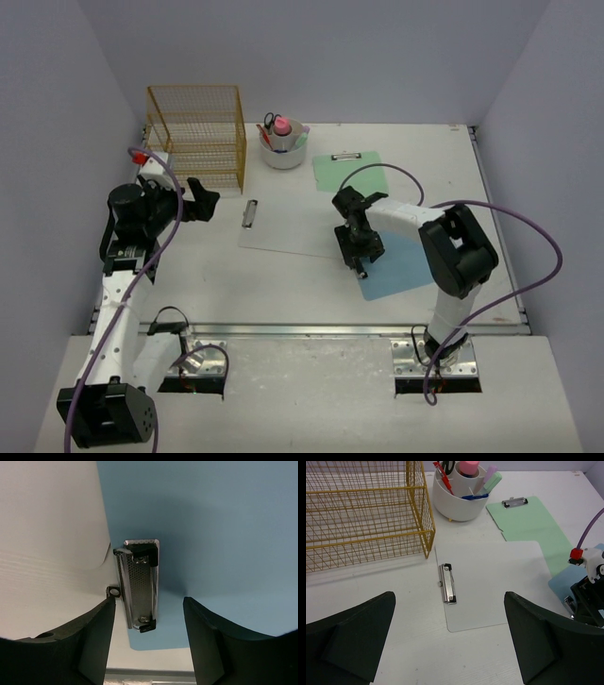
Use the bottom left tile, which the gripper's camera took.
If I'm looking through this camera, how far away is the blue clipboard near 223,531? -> 12 centimeters
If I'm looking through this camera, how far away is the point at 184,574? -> 14 centimeters
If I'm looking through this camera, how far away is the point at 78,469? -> 9 centimeters
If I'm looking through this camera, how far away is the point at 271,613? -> 18 centimeters
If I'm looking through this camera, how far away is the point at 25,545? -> 11 centimeters
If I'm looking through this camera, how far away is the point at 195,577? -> 14 centimeters
